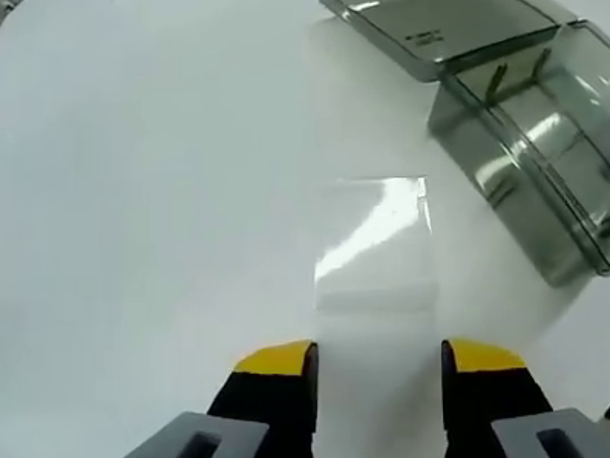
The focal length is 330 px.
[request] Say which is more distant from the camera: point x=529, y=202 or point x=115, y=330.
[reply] point x=115, y=330
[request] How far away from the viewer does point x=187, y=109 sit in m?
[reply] 0.181
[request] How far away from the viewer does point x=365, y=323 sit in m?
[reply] 0.130
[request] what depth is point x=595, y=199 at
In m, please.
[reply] 0.129
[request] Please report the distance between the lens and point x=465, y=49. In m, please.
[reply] 0.140
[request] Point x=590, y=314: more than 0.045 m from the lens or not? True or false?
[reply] True
